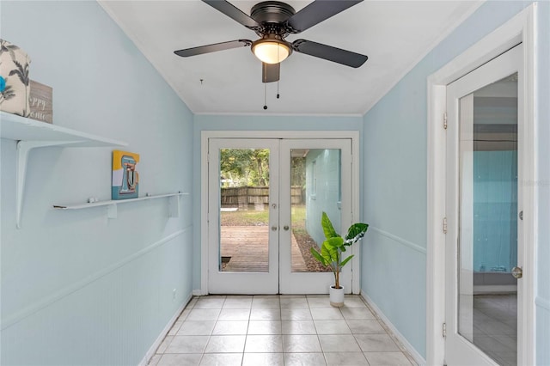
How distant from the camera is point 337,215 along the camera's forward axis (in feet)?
13.8

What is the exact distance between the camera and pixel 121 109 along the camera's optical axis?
2070 mm

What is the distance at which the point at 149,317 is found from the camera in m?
2.59

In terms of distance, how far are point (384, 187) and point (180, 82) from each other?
7.46ft

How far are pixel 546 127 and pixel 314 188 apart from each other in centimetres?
291

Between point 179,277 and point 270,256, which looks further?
point 270,256

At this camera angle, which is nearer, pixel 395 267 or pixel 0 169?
pixel 0 169

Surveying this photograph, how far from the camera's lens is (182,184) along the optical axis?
3.64 meters

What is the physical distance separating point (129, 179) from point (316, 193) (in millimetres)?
2550

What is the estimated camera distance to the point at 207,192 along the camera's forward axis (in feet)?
13.7

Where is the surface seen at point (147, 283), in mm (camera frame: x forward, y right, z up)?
(2521, -979, -768)

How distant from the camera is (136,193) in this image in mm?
2238

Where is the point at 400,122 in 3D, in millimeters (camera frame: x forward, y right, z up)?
(2932, 1123, 540)

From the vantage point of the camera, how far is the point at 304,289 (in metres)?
4.16

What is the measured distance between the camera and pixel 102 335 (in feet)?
5.99

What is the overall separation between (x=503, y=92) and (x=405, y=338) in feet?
6.88

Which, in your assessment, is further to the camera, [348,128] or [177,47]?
[348,128]

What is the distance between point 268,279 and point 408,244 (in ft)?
6.59

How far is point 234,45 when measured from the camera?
1829 mm

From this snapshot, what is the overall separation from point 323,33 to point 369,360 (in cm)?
247

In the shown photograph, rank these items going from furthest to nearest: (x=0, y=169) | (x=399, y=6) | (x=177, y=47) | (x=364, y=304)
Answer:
(x=364, y=304), (x=177, y=47), (x=399, y=6), (x=0, y=169)

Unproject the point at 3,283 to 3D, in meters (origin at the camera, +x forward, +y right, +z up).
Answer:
(1.15, -0.95, -0.35)

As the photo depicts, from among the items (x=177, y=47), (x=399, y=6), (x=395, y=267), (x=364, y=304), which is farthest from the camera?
(x=364, y=304)
